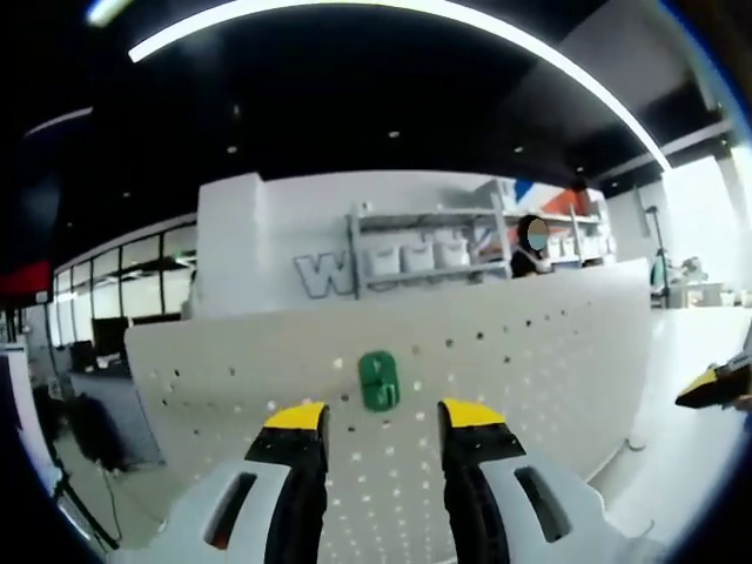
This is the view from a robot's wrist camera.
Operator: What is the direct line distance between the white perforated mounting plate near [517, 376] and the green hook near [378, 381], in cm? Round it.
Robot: 12
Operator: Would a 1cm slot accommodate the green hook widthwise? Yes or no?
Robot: No.
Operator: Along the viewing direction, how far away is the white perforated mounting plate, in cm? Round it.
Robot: 18
